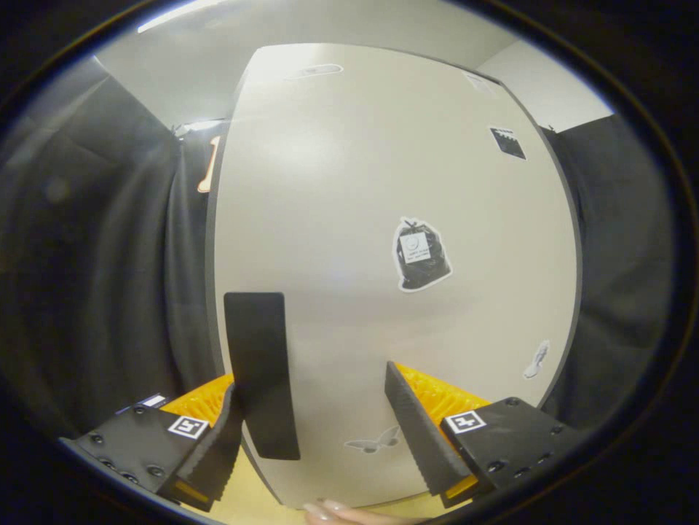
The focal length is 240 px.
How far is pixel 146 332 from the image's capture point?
566 millimetres

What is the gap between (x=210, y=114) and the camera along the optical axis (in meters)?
1.472

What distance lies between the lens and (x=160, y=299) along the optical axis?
2.141ft

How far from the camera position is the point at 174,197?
70.8cm

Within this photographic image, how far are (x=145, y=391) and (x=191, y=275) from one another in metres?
0.540

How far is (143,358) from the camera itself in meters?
0.519

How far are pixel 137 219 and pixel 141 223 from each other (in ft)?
0.091

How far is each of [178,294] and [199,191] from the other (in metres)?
0.436

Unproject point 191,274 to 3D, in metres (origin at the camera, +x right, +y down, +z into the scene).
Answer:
(-0.531, 0.042, 0.678)

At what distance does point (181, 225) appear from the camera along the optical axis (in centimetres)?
69.6

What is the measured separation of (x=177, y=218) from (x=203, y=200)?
136 millimetres

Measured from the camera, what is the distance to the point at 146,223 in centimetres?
60.8

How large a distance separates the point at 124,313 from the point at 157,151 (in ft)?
2.311

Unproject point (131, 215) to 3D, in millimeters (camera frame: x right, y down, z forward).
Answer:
(-722, -196, 533)

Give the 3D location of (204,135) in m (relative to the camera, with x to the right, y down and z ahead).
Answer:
(-0.593, -0.634, 0.740)

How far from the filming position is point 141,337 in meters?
0.538

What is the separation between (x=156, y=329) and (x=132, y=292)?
182mm

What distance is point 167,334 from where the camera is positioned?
0.652 m
